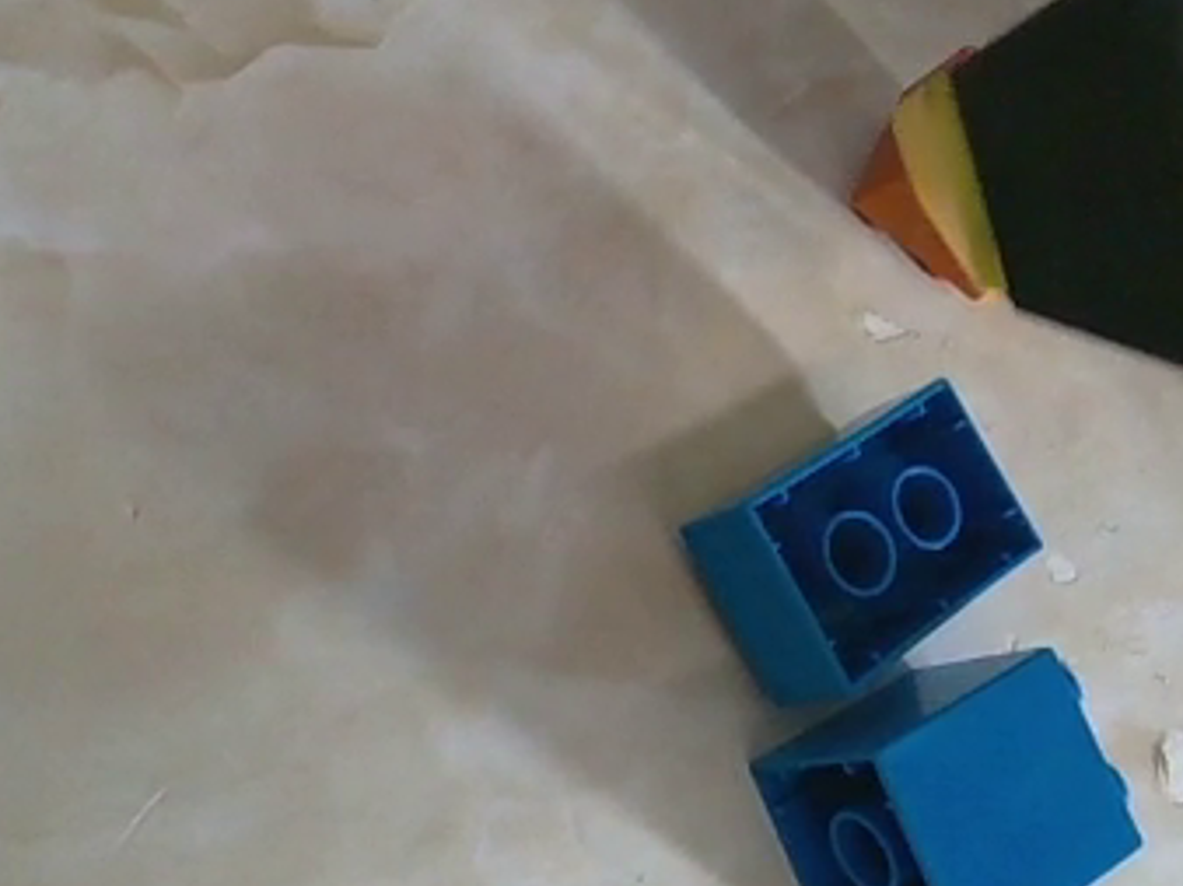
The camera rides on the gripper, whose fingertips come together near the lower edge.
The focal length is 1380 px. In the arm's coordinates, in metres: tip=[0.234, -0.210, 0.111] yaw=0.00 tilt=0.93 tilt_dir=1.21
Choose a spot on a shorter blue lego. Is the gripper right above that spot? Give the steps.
Shorter blue lego: at (953, 803)
Going straight down, the gripper lands at: (196, 870)
Offset right in the image ~ 0.095 m
Offset up in the image ~ 0.009 m
Image right, in the arm's axes = (cos(yaw), sin(yaw)) = (cos(0.00), sin(0.00)) = (1.000, 0.000)
Image up, in the arm's axes = (-sin(yaw), cos(yaw)) = (0.000, 1.000)
Move = offset right * image right + offset up * image up = 0.095 * (1.000, 0.000) + 0.009 * (0.000, 1.000) = (0.095, 0.009) m
New position = tip + move = (0.234, -0.210) + (0.095, 0.009) = (0.329, -0.201) m
Distance to move = sqrt(0.095**2 + 0.009**2) = 0.095 m
Lined up (within 0.02 m)? 0.095 >= 0.02, so no
